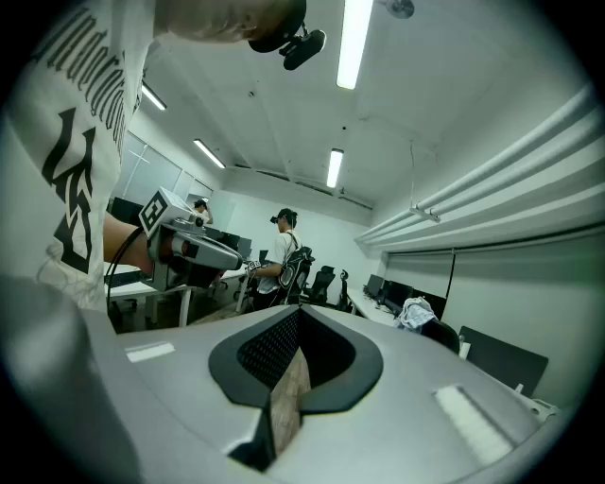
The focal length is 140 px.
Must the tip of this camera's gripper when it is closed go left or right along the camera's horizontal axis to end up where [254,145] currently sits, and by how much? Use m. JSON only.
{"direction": "left", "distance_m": 1.304}

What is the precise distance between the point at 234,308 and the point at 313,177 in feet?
12.720

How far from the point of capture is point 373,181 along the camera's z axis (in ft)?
10.298

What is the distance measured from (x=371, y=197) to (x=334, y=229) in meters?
1.482

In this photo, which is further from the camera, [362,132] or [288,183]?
[288,183]

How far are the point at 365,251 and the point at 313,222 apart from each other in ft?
5.843

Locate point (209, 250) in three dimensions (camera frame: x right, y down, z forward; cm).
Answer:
(-12.5, 1.7, 17.0)

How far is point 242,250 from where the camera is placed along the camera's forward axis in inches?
113.22

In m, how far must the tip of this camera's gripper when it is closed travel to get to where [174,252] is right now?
0.196

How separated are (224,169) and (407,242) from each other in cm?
590.6

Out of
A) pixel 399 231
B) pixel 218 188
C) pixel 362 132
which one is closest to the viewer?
pixel 362 132

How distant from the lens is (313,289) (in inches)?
127.03

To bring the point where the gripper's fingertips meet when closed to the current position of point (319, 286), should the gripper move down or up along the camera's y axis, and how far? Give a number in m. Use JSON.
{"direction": "down", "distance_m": 1.078}

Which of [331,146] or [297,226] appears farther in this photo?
[297,226]

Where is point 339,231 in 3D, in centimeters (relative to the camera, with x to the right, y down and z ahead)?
(109.6, -21.2, 417.1)

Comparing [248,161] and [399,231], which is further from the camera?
[248,161]

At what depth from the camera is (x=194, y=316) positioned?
158.8cm

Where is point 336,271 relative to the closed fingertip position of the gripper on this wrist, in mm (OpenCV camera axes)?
(945, 904, 3836)

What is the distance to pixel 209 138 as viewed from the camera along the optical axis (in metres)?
3.306

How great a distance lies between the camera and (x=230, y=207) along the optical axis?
14.534ft

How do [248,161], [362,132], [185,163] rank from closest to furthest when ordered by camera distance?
[362,132], [185,163], [248,161]

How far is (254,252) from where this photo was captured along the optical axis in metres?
4.201

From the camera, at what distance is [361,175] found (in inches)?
123.14

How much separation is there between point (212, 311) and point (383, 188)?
14.650 feet

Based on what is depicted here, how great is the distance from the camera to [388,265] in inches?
116.69

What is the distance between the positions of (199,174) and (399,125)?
5119 mm

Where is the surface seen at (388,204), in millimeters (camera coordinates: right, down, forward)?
(2086, -816, 3117)
